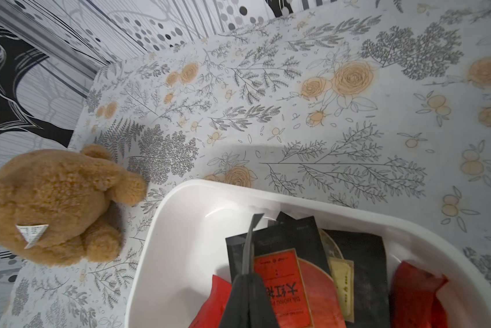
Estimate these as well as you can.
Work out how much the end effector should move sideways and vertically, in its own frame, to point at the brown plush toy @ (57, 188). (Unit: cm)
left 21.5cm / down 2.3cm

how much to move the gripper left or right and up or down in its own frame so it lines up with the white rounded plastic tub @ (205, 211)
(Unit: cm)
left 5.3cm / down 5.5cm

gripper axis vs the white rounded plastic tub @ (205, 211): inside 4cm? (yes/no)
no

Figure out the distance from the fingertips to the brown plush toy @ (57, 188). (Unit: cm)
24.8cm

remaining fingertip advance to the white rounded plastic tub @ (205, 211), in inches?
5.0in

